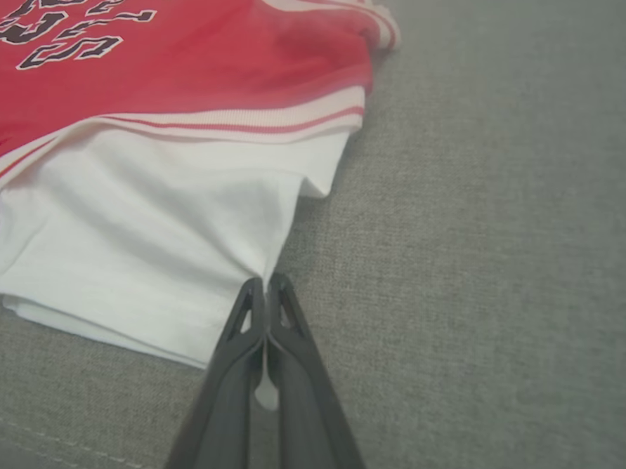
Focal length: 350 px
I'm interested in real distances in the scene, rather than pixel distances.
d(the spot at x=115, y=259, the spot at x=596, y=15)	23.0 centimetres
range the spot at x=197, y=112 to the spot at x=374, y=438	13.0 centimetres
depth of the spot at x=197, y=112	13.9 centimetres
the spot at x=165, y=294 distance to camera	11.0 centimetres
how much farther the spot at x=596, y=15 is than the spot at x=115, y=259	5.7 centimetres
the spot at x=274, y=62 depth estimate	14.7 centimetres
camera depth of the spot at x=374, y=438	8.9 centimetres
